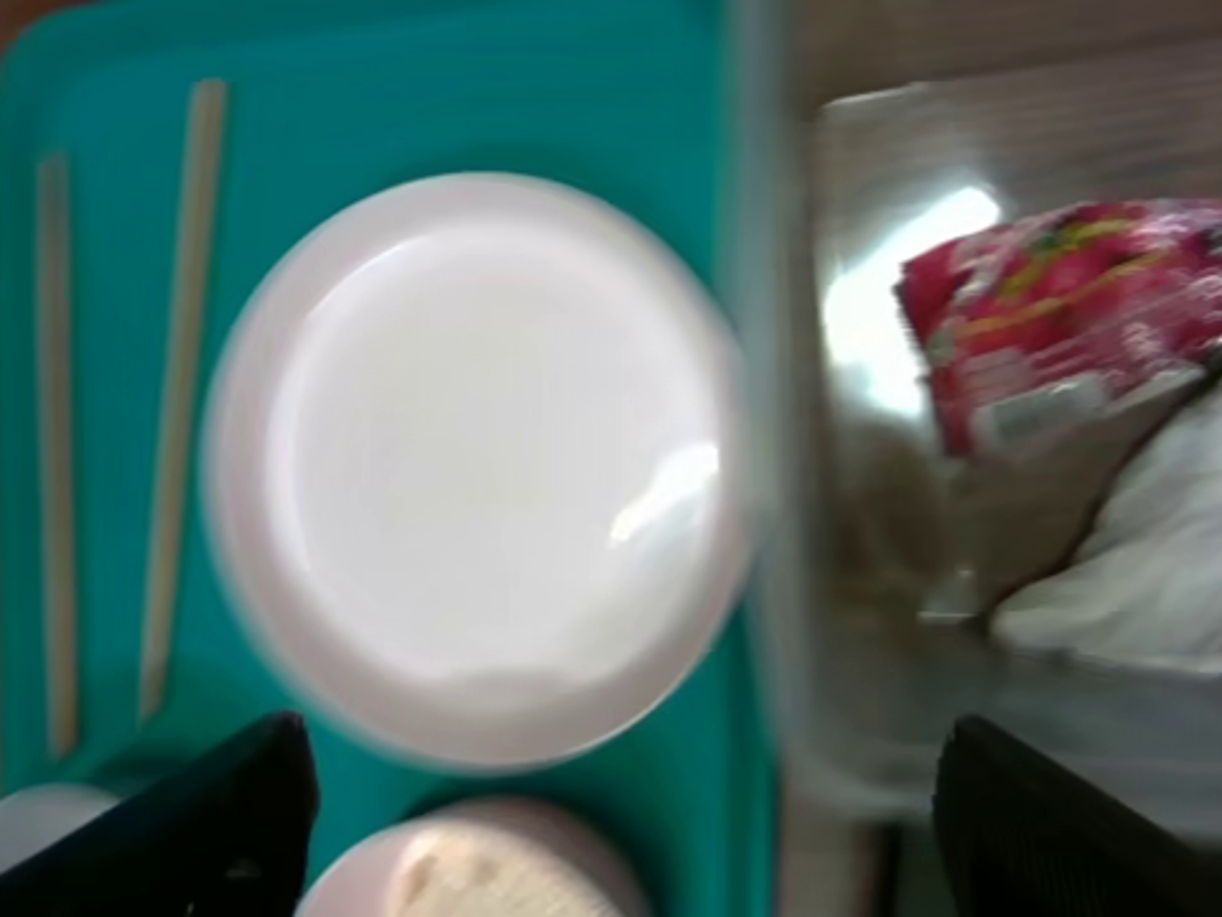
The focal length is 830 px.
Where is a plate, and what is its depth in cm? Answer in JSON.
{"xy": [479, 523], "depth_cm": 27.1}
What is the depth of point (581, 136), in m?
0.26
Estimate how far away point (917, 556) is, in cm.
23.9
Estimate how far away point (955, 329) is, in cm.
22.0
